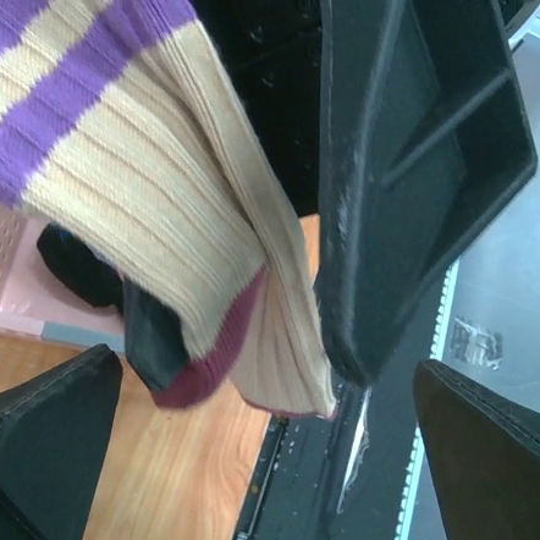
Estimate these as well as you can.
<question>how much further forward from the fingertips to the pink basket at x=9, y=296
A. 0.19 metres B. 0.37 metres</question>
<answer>A. 0.19 metres</answer>
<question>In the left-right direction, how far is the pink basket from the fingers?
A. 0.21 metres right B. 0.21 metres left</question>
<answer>B. 0.21 metres left</answer>
